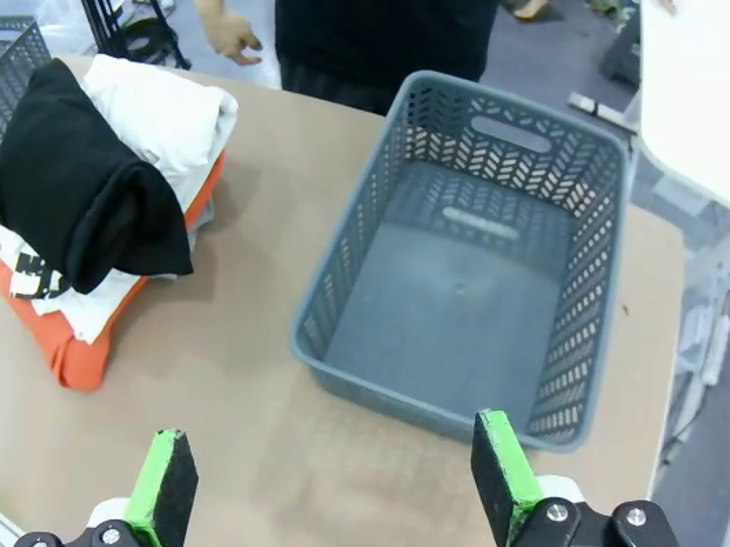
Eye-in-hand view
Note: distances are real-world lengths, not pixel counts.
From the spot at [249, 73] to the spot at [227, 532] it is 1.803 metres.
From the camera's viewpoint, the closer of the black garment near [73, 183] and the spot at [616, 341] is the black garment near [73, 183].
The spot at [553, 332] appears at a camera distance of 0.471 metres.
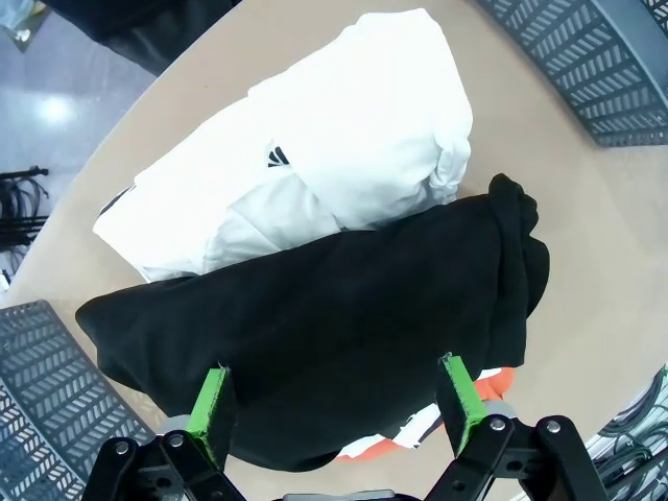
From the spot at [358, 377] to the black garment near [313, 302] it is 0.036 metres.
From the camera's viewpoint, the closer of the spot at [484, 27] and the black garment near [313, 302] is the black garment near [313, 302].
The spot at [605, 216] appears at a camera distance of 0.295 metres.
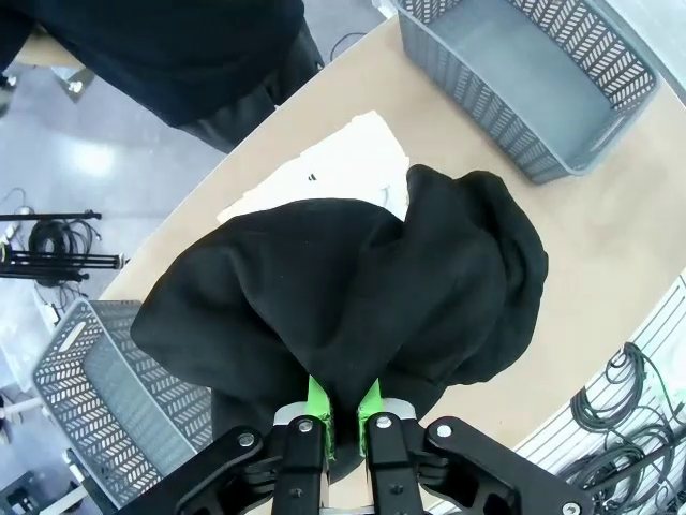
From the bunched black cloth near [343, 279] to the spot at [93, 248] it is 1.845 metres.
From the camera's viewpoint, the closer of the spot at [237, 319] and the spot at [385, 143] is the spot at [237, 319].
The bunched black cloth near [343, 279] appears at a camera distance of 0.138 metres.
